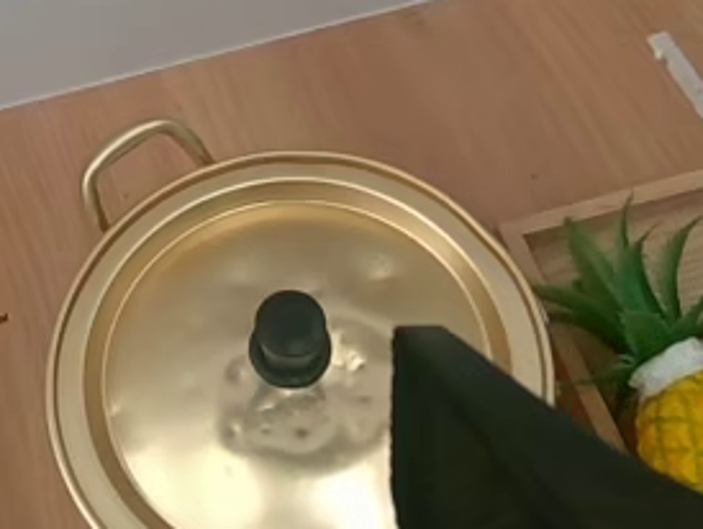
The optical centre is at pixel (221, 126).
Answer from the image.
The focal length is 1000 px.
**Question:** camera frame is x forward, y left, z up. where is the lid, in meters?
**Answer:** (0.346, 0.000, -0.072)

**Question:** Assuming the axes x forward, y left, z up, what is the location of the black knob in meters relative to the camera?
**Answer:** (0.317, -0.022, -0.070)

